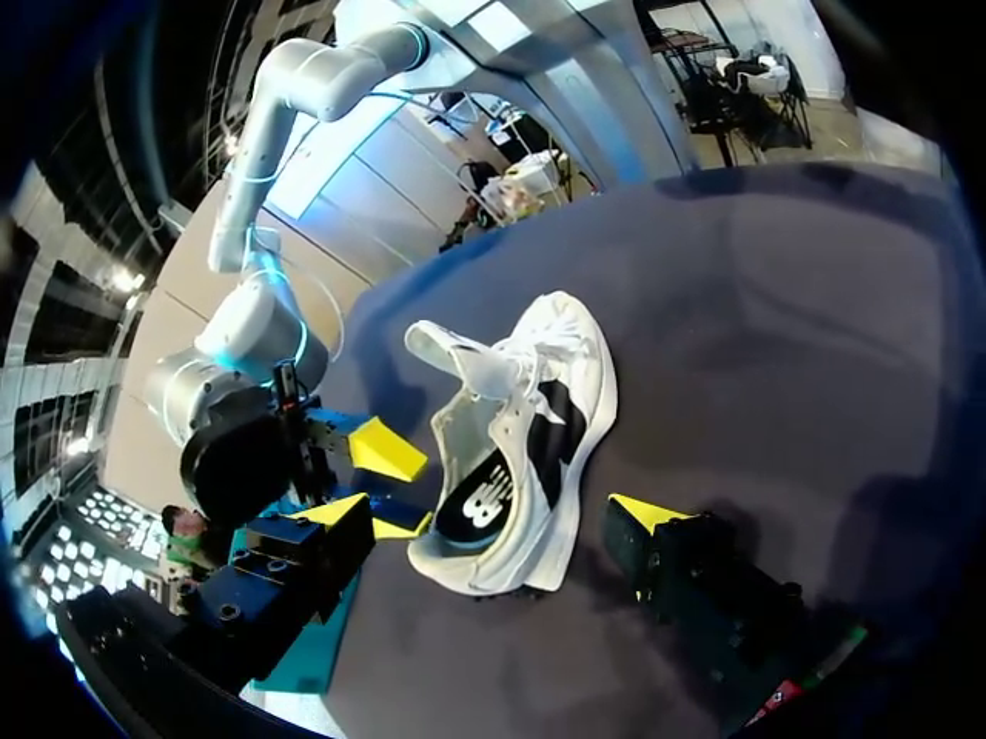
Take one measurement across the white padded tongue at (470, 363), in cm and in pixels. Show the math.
Real span ≈ 8.0 cm
Edge pixels: (409, 329), (512, 387)
Span in pixels = √((512 - 409)² + (387 - 329)²) = 118 px
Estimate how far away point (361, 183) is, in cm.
201.0
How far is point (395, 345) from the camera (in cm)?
63.9
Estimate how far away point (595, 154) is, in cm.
63.0
